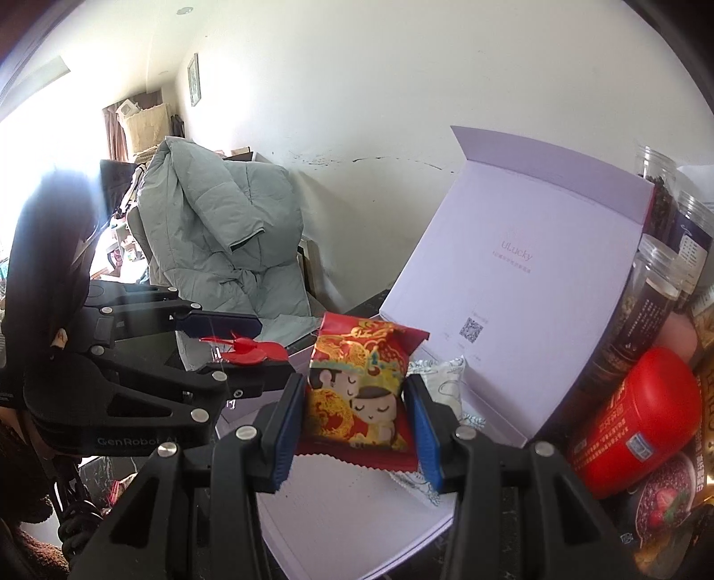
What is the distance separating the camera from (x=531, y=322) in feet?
0.684

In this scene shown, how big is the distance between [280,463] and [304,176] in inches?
31.74

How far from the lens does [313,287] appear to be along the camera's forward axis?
1.008 meters

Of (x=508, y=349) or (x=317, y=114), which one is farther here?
(x=317, y=114)

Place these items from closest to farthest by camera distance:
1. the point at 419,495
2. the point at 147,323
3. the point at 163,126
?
the point at 147,323, the point at 419,495, the point at 163,126

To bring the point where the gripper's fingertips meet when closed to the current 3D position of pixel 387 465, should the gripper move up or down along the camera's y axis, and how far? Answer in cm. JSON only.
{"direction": "down", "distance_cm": 2.5}

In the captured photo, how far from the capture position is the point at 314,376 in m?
0.114

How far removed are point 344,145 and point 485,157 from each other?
0.407m

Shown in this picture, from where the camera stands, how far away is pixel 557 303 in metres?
0.193

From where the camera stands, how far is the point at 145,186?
56.1cm

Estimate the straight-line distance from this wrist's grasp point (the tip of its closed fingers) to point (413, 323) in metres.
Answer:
0.181

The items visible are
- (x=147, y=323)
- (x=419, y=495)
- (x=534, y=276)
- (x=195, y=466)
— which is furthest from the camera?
(x=534, y=276)

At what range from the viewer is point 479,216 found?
0.262 meters

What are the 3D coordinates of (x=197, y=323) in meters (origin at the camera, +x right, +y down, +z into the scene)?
(-0.099, 0.009, 0.152)

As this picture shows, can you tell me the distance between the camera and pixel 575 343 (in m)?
0.175

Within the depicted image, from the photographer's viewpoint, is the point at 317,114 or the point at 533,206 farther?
the point at 317,114

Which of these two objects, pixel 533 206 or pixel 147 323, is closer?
pixel 147 323

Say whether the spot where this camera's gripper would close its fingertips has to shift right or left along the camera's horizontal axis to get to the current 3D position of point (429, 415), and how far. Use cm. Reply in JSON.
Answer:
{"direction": "right", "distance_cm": 2.5}

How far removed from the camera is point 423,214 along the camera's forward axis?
48.8 centimetres

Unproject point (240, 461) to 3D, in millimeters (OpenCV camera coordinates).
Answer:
(-32, 43, 63)

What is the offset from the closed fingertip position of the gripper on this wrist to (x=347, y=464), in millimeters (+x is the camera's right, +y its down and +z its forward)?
(-8, 117, 111)

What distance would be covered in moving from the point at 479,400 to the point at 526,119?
368mm

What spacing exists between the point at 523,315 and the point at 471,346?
5.9cm

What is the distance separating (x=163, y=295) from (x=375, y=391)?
0.499 ft

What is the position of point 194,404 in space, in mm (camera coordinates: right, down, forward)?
(-67, 40, 95)

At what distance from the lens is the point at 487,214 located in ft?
0.841

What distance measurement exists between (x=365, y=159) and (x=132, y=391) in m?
0.589
